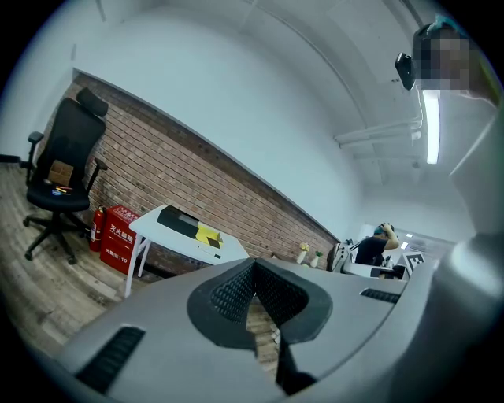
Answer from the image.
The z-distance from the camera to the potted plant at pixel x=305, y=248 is 154.2 centimetres.
